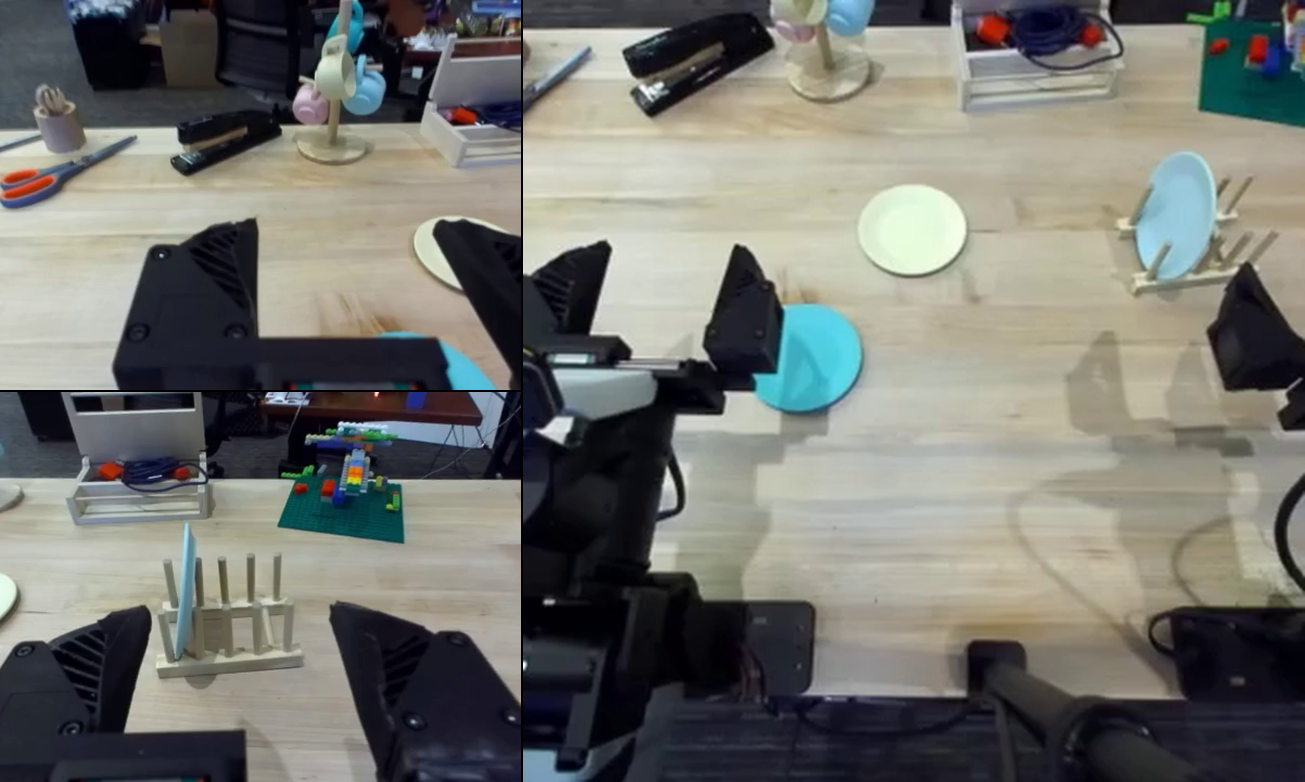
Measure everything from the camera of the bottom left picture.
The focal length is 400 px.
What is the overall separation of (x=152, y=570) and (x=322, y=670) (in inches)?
8.93

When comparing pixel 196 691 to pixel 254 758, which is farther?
pixel 196 691

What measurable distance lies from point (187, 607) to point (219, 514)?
0.295 metres

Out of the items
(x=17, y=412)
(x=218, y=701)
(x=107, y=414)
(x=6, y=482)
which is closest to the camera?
(x=218, y=701)

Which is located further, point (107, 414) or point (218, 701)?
point (107, 414)

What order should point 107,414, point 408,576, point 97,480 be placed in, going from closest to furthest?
point 408,576 → point 107,414 → point 97,480

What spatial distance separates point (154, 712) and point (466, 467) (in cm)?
243.4

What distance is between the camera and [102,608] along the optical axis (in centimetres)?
40.6

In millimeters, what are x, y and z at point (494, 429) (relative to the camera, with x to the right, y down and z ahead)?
(1288, -875, 2255)

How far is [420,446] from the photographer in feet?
8.305

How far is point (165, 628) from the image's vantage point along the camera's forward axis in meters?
0.311

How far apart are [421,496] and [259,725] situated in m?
0.444

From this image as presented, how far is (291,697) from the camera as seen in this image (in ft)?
1.088

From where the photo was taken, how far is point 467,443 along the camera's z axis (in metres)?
2.414

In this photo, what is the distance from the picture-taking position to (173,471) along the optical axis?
1.773ft

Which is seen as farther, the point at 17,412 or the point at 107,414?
the point at 17,412

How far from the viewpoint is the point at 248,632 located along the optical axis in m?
0.384

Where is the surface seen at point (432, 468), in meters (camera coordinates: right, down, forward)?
(0.974, -0.678, 2.306)

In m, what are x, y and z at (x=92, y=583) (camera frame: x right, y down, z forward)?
(-0.189, -0.004, 0.437)

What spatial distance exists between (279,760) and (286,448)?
236.1 centimetres

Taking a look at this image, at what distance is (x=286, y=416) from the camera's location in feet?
4.261

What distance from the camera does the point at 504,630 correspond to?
394mm

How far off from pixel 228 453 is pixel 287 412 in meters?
1.215
